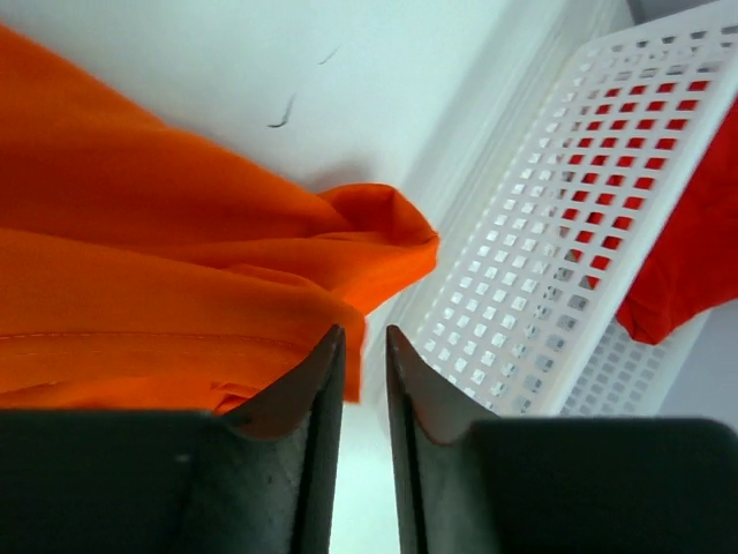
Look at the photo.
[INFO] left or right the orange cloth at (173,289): Left
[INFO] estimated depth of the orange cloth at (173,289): 138 mm
